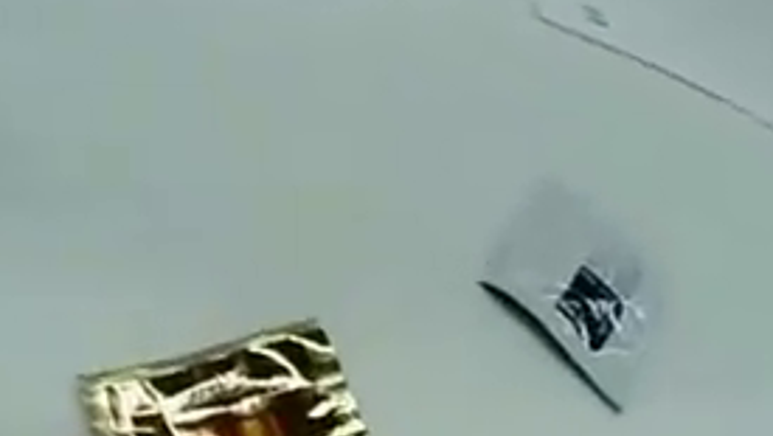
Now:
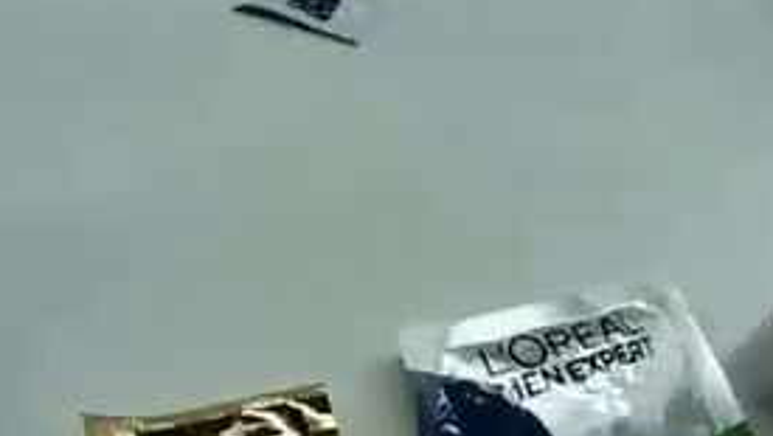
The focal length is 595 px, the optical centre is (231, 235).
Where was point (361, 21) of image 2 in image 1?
[617, 340]
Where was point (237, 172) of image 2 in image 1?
out of view
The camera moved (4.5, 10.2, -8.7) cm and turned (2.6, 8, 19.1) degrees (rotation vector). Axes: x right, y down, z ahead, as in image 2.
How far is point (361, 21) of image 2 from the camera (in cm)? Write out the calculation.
In image 1: (617, 340)
Lens distortion: too large to triangulate
Depth by eye ≈ 25.9 cm
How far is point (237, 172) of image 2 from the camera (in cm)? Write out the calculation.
In image 1: out of view, so can't triangulate
Depth by eye ≈ 19.9 cm
